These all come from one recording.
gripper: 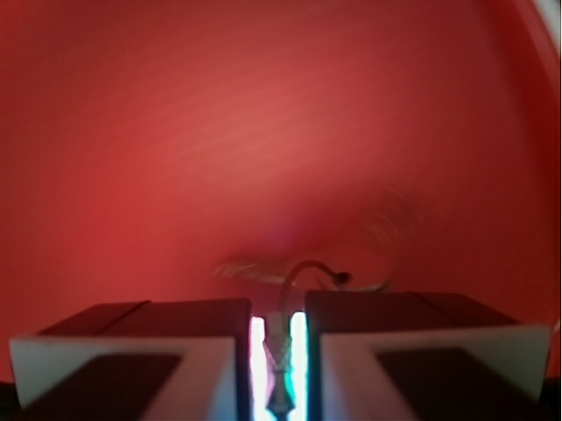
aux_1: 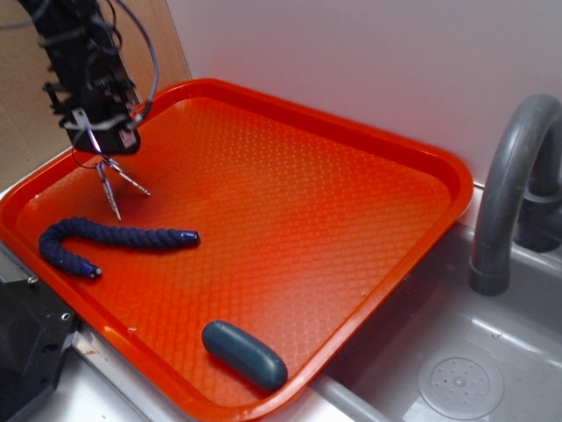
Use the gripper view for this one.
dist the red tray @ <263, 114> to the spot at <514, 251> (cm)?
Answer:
about 11.7 centimeters
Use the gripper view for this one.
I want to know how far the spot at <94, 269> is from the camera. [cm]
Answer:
about 12.2 centimeters
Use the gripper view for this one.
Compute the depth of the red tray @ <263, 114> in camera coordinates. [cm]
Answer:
about 11.3 centimeters
